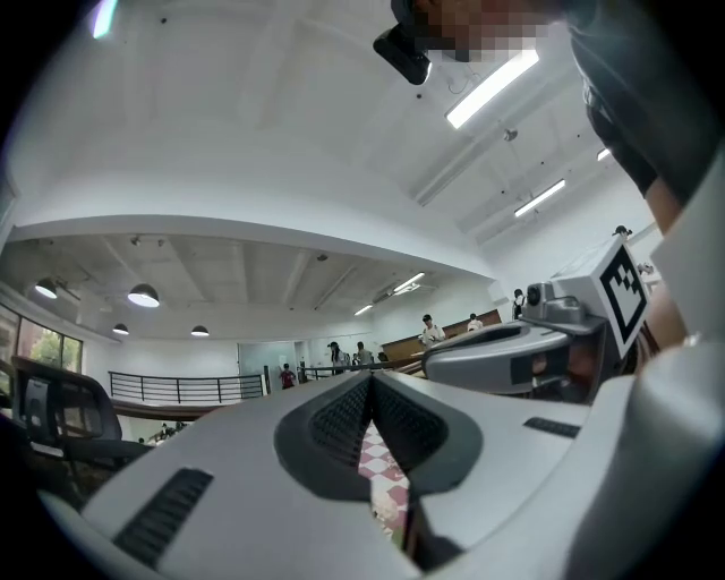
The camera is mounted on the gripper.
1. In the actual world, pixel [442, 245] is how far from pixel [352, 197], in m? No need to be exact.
approx. 1.85 metres
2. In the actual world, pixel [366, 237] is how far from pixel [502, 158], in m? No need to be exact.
approx. 3.17 metres
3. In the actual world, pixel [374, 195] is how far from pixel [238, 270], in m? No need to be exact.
approx. 3.85 metres
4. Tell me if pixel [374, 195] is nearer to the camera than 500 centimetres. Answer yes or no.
yes
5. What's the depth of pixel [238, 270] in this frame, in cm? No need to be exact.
approx. 387 centimetres
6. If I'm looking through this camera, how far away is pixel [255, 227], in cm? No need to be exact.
approx. 117 centimetres
